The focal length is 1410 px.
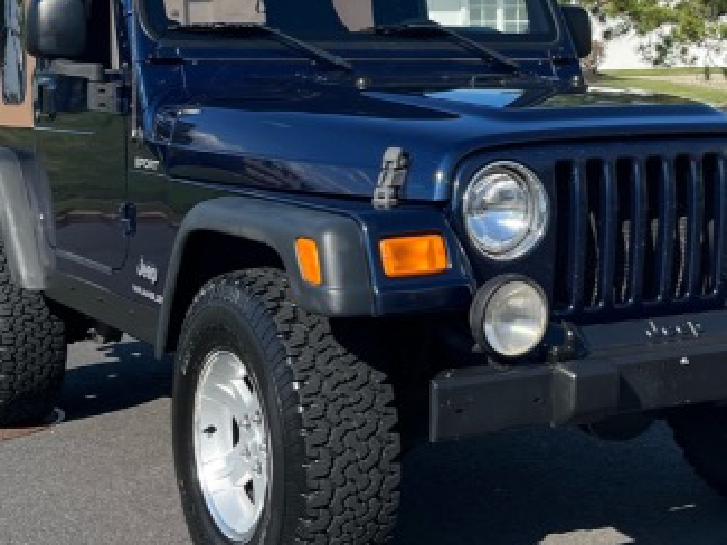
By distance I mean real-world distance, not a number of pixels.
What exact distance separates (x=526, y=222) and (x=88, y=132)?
2.04 meters

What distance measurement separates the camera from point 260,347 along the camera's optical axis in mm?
3626

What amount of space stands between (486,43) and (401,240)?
5.95 feet

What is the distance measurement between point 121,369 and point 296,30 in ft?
9.49

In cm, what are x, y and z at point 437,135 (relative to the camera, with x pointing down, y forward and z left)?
(-35, 356, -19)

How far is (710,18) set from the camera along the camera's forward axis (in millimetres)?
20150

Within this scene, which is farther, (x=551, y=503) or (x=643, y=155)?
(x=551, y=503)

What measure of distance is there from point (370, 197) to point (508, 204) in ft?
1.16

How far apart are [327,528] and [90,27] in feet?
7.45

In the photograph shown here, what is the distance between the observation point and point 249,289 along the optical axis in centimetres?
377

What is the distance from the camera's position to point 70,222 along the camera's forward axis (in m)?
5.31

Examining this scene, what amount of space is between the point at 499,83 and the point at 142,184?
1203mm

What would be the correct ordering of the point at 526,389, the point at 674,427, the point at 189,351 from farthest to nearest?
the point at 674,427 > the point at 189,351 > the point at 526,389

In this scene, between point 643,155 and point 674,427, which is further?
point 674,427

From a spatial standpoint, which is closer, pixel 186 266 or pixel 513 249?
pixel 513 249

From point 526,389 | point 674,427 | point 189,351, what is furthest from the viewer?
point 674,427

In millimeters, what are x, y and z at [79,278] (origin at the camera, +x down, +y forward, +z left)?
(18, 5161, 1019)

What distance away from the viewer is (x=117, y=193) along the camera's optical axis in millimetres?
4814

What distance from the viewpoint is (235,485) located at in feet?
13.2

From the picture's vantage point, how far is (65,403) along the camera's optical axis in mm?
6478

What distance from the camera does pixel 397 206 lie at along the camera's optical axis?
3523mm

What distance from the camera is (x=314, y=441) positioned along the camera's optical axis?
3.50 metres

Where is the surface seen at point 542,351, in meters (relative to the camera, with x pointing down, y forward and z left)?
(0.20, 3.51, -0.44)
